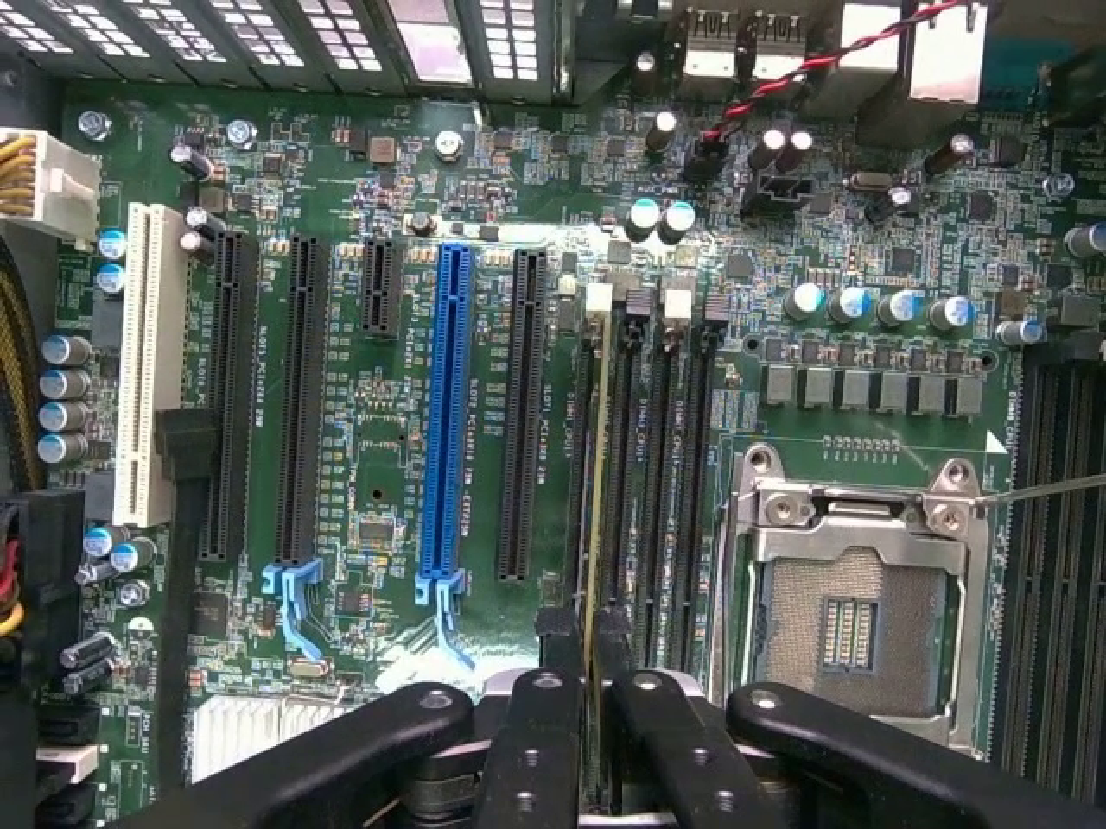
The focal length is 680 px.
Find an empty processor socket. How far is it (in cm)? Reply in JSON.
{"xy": [856, 605], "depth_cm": 19.2}
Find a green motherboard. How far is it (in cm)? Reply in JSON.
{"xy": [382, 434], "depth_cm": 19.3}
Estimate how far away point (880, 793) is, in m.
0.085
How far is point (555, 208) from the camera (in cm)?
19.2
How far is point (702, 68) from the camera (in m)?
0.175
